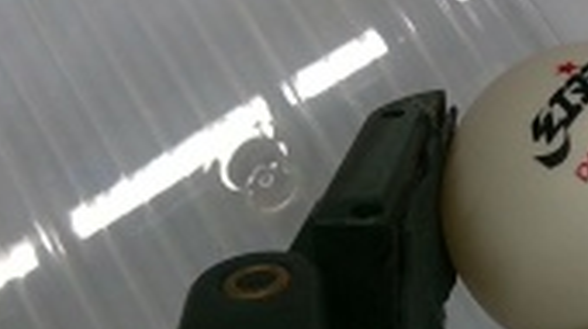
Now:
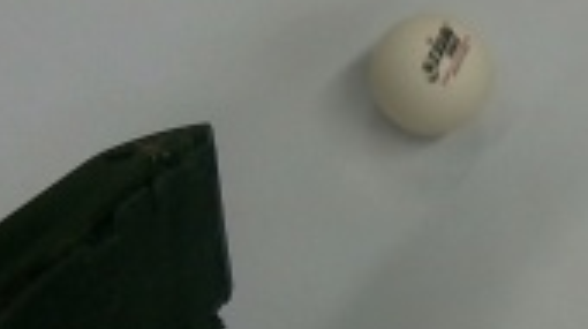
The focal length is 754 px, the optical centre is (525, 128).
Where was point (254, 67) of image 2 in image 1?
out of view
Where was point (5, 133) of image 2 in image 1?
out of view
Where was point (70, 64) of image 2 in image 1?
out of view
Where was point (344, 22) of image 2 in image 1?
out of view
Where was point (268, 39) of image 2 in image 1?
out of view
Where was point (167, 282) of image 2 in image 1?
on the gripper
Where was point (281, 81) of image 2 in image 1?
out of view
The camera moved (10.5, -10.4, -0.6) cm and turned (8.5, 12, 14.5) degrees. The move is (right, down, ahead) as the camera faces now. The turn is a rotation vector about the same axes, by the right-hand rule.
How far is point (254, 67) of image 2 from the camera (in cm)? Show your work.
Same point in image 1: out of view, so can't triangulate
Depth by eye ≈ 25.9 cm
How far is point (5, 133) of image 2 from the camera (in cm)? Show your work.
Same point in image 1: out of view, so can't triangulate
Depth by eye ≈ 23.4 cm
